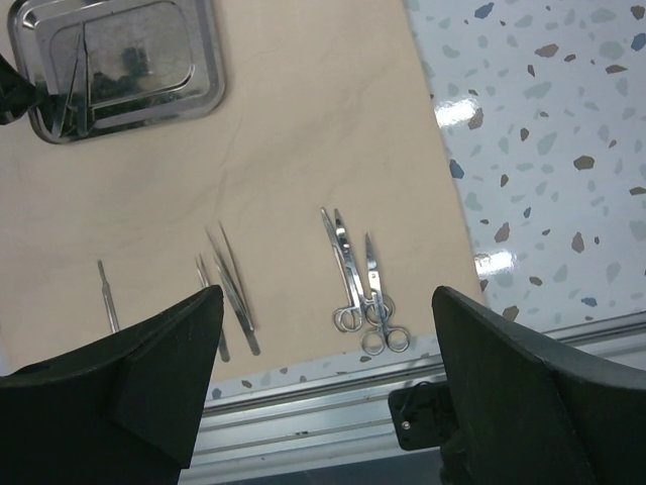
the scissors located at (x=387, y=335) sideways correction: right by 6.3 cm
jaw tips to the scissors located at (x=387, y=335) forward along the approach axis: 12.5 cm
